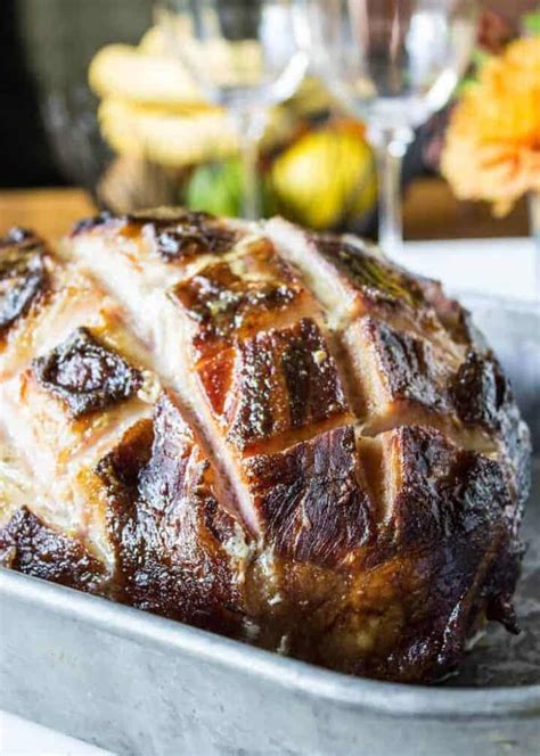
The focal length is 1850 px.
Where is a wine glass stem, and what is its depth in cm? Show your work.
Pixel: (390, 185)
Endpoints: (390, 129), (390, 255)
Size in pixels = 255 - 129 = 126 px
Actual size ≈ 7.0 cm
Depth = focal length · actual size / size in pixels = 1850 · 7.0 / 126 = 102.8 cm
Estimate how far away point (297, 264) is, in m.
0.647
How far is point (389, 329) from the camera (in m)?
0.621
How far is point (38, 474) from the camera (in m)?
0.608
